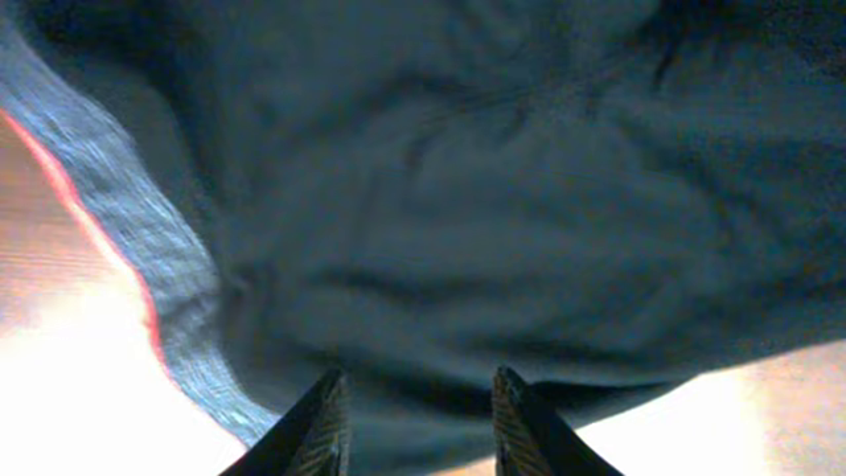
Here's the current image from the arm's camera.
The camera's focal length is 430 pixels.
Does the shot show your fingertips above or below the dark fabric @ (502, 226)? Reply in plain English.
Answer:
The fingertips appear below the dark fabric @ (502, 226) in the shot.
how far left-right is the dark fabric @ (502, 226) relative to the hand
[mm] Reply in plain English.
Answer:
The left/right displacement of the dark fabric @ (502, 226) relative to the tool tip is 38 mm right.
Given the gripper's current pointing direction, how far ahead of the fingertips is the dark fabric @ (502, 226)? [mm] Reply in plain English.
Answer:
The fingertips would draw level with the dark fabric @ (502, 226) after a forward move of 118 mm.
